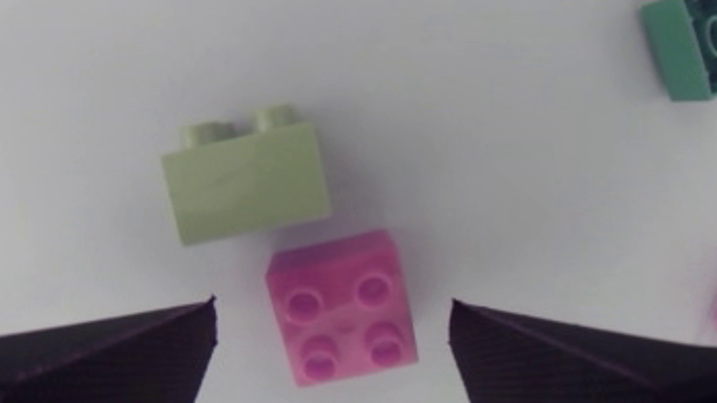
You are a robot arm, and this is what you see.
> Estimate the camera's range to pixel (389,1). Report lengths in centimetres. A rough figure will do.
11 cm
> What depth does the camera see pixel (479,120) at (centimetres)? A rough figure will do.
12 cm
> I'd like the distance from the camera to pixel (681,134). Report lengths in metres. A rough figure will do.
0.13 m
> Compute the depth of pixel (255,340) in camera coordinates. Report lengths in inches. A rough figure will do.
5 in
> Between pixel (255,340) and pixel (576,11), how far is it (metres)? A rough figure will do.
0.13 m
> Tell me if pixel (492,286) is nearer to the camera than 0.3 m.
yep
